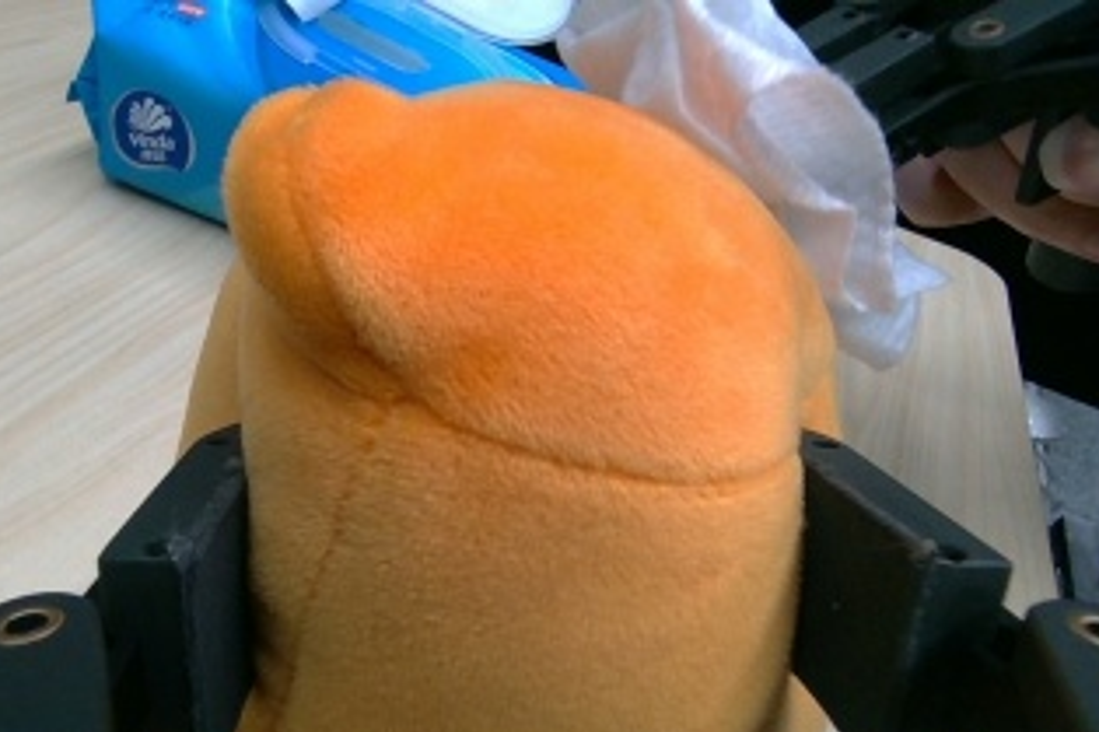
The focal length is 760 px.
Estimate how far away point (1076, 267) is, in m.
0.203
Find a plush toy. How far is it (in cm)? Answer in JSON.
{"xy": [516, 474], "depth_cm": 6.2}
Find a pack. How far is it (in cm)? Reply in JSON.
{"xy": [211, 96], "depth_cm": 25.2}
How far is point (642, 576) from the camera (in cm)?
6.3
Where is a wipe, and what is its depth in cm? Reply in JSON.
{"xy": [771, 141], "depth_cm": 9.1}
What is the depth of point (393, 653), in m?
0.067
